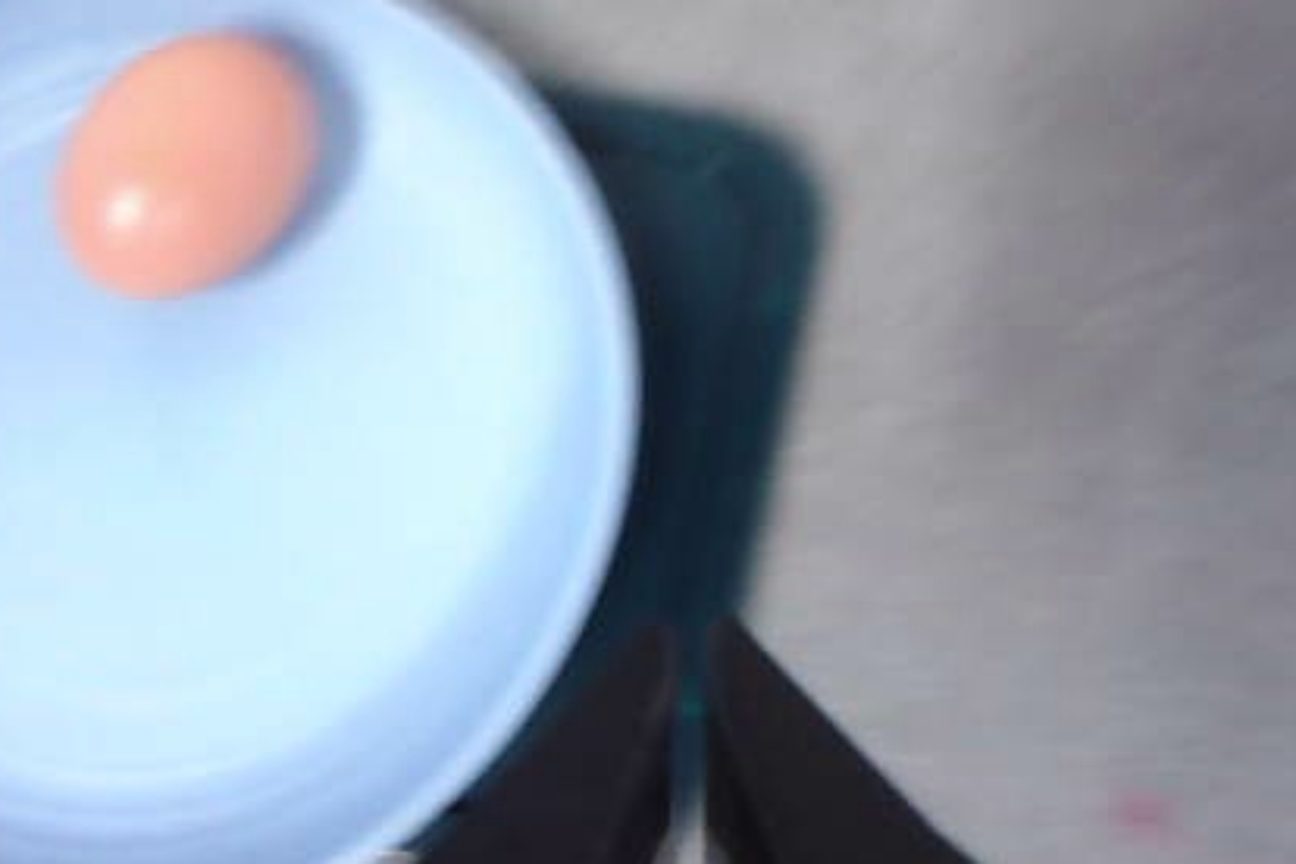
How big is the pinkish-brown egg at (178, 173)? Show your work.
Real span ~ 5.7 cm
Endpoints: (82, 270), (293, 60)
Span in the image = sqrt((293 - 82)**2 + (270 - 60)**2) = 298 px
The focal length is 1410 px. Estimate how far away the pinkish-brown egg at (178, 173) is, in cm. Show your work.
Distance from the camera = focal length * real span / span in the image = 1410 * 5.7 / 298 = 27.0 cm
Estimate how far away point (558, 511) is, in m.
0.27
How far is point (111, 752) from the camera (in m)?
0.28
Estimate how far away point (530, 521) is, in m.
0.28
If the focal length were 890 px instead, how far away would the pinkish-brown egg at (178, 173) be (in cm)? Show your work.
Distance from the camera = focal length * real span / span in the image = 890 * 5.7 / 298 = 17.0 cm
